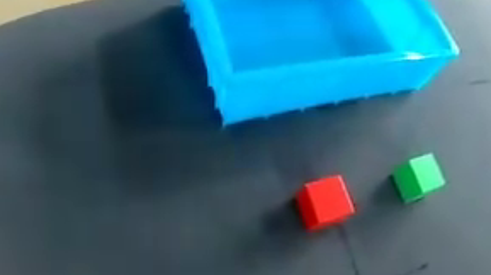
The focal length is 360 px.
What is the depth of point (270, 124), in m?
0.300
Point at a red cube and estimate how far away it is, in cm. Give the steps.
Position in the image: (325, 202)
Edge pixels: (318, 180), (331, 226)
Apparent size = √((331 - 318)² + (226 - 180)²) = 48 px
Real size ≈ 3.4 cm
Depth = focal length × real size / apparent size = 360 × 3.4 / 48 = 25.5 cm
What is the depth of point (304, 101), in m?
0.292
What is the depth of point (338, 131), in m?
0.307
